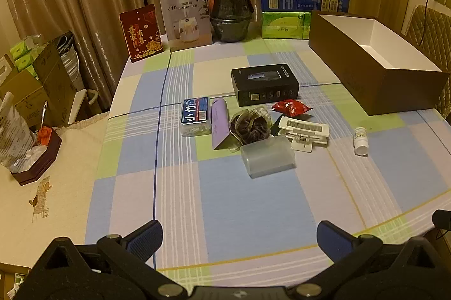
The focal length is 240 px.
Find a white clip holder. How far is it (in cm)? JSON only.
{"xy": [305, 134], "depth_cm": 37.5}
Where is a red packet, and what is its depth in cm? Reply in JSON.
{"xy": [139, 25], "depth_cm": 54.4}
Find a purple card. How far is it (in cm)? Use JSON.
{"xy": [221, 131], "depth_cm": 39.3}
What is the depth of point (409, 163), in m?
0.357
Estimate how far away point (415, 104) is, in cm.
43.3
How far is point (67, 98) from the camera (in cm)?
106.0
